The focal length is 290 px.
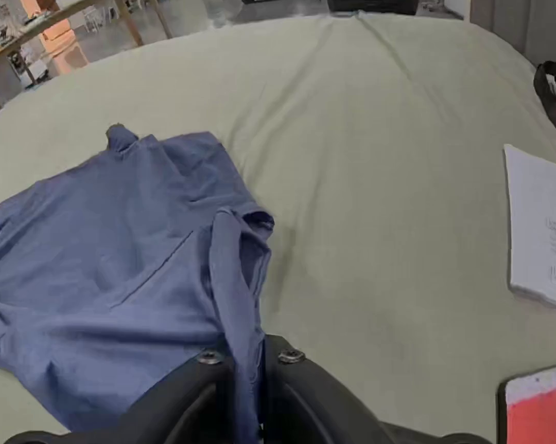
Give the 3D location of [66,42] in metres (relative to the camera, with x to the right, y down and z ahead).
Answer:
(-4.544, -3.989, 4.439)

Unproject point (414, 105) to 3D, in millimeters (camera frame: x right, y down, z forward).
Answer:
(207, -172, 387)

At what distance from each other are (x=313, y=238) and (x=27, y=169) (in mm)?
586

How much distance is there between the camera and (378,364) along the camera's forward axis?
198mm

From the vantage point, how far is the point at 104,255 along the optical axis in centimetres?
25.7

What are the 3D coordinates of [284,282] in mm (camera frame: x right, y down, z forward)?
(6, 52, 248)

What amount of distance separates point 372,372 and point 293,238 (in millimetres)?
138

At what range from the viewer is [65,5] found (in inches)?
49.09

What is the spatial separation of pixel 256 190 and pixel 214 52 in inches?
20.47

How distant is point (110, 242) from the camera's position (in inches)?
10.50

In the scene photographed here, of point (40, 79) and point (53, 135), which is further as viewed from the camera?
point (40, 79)

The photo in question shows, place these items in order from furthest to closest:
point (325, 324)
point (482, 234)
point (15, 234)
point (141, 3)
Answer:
1. point (141, 3)
2. point (15, 234)
3. point (482, 234)
4. point (325, 324)

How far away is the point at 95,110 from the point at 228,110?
0.364 m

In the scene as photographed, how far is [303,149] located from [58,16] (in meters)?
2.028

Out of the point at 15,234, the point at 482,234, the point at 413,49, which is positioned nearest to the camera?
the point at 482,234

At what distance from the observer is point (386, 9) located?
5.535ft

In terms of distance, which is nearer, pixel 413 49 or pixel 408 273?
pixel 408 273

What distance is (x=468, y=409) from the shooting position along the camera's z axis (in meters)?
0.164

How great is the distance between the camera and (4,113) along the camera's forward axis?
0.843m

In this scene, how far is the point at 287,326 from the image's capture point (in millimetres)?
225

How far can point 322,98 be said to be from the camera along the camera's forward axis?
0.420 m

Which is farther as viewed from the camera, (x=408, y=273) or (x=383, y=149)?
(x=383, y=149)

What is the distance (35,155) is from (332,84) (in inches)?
24.49
